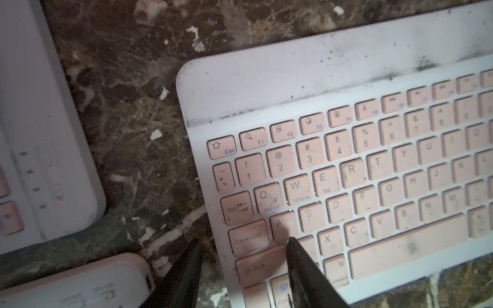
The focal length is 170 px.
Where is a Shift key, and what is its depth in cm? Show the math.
Pixel: (266, 264)
Opposite edges: (258, 253), (267, 277)
Apparent size = sqrt((267 - 258)^2 + (277 - 253)^2) = 26 px
Actual size: about 1.4 cm
Distance from the camera = focal length * actual size / apparent size = 170 * 1.4 / 26 = 9.2 cm
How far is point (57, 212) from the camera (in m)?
0.081
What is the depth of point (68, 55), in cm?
8.2
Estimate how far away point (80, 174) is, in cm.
8.1
